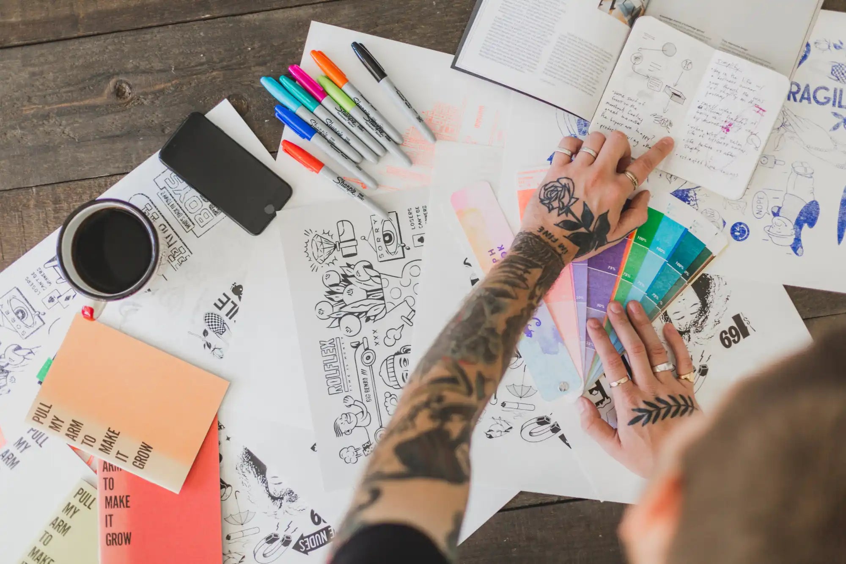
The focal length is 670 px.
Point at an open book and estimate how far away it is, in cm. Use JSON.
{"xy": [691, 106], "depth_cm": 72.4}
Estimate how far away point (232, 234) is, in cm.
72.1
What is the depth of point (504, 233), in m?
0.728
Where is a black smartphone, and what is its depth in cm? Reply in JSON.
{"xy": [225, 173], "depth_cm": 71.9}
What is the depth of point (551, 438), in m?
0.712
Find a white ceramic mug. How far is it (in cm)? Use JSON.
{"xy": [107, 252], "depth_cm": 67.2}
